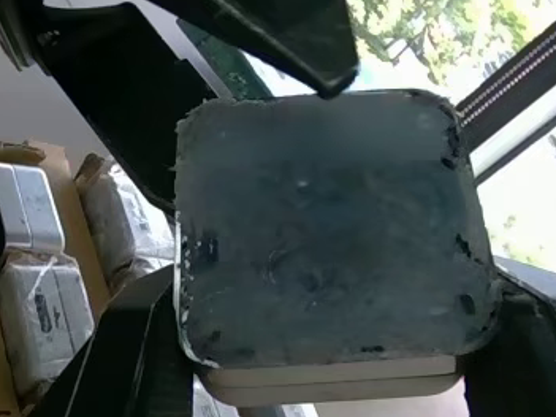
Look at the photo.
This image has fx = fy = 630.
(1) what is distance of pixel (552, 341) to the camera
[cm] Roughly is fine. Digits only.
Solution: 7
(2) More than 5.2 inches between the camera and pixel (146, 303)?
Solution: No.
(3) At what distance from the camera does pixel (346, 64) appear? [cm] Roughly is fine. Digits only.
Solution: 9
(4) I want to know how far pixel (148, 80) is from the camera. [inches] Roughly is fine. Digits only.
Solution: 6
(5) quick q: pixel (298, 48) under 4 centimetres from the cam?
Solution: No.
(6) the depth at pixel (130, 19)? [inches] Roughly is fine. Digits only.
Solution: 6
